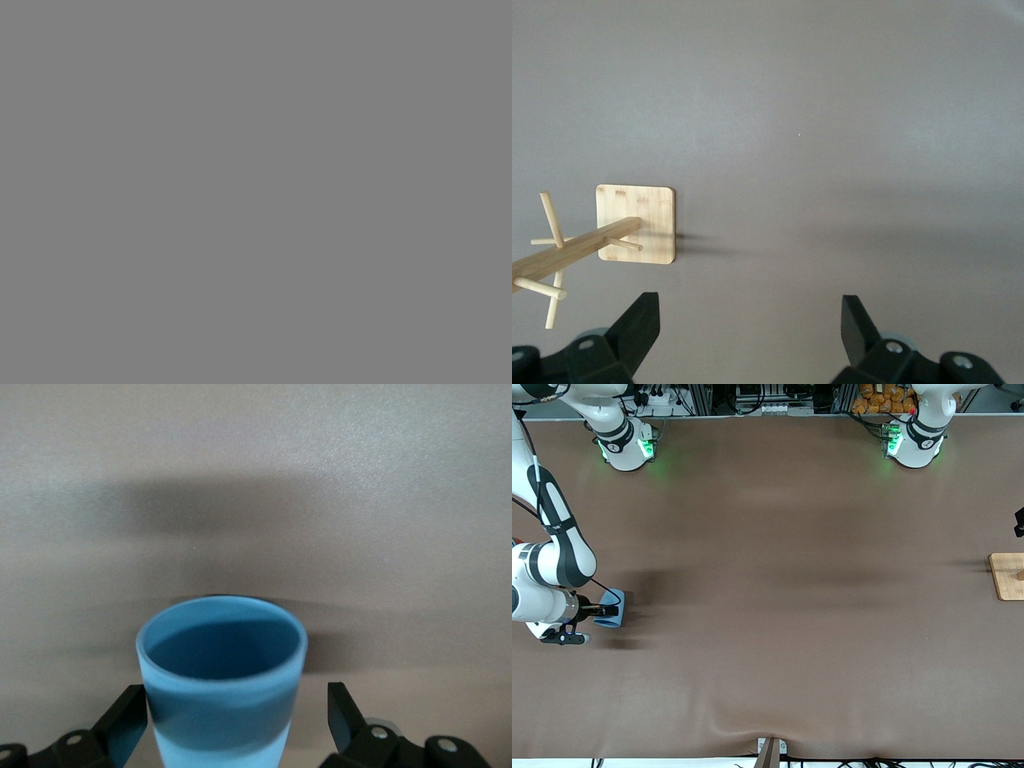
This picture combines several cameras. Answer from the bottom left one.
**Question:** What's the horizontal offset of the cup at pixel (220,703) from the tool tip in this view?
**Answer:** 0.4 cm to the left.

